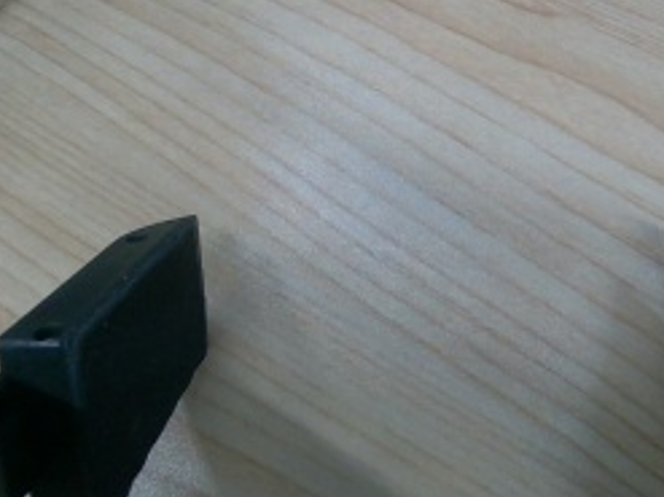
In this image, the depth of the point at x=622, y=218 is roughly 10.7 centimeters.
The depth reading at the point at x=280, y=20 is 13.6 centimeters.
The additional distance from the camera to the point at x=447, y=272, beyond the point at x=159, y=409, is 2.7 centimeters.
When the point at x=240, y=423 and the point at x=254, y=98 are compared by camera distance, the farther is the point at x=254, y=98.
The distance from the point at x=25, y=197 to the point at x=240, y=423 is 6.4 centimeters.
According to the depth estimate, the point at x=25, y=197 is 12.0 centimeters from the camera.
